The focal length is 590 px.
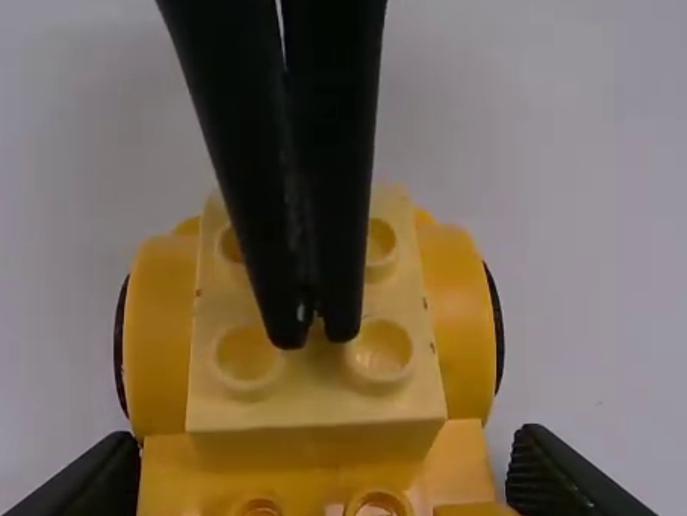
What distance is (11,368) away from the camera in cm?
11.2

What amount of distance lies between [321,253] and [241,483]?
0.038 m

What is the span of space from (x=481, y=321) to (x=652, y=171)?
0.089 meters

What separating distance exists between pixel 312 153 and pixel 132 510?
6.3cm

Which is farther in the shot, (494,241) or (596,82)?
(596,82)

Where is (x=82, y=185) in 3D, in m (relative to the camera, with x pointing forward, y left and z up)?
(0.137, 0.062, 0.017)

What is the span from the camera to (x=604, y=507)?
67mm

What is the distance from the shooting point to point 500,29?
0.583 feet

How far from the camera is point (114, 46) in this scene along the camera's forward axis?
166mm

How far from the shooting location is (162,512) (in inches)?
3.13

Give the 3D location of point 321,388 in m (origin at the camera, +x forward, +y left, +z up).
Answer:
(0.071, 0.003, -0.016)

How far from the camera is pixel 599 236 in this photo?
137mm

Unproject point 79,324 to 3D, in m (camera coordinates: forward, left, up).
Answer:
(0.118, 0.053, -0.013)

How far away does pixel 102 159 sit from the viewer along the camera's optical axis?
0.142 m

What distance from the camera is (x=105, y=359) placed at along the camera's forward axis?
0.374 feet

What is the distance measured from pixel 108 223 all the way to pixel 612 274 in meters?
0.113

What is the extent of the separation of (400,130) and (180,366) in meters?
0.092

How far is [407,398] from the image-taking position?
7.1 centimetres

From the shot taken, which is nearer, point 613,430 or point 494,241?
point 613,430

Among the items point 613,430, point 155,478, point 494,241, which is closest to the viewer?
point 155,478

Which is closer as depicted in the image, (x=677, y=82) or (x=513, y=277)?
(x=513, y=277)

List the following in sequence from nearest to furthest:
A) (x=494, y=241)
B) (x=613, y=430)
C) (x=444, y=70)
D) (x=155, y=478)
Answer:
(x=155, y=478) < (x=613, y=430) < (x=494, y=241) < (x=444, y=70)
